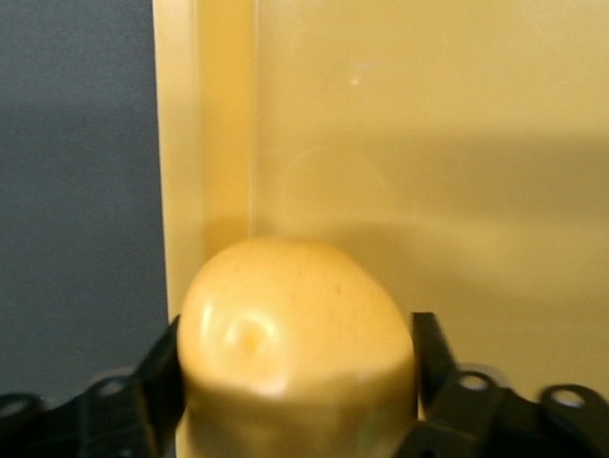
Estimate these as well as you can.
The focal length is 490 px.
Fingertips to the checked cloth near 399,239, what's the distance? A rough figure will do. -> I don't see the checked cloth anywhere in the frame.
Give a pixel on the yellow-orange potato, and its distance along the optical axis in meters. -> 295,334, 0.12 meters
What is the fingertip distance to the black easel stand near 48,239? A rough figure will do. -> I'd need a view that shows the black easel stand, and this one doesn't.
